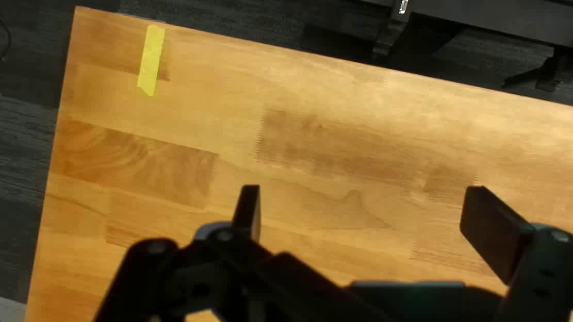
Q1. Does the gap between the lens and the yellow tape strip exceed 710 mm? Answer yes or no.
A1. No

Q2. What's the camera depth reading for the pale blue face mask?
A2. This image doesn't seem to have a pale blue face mask in it.

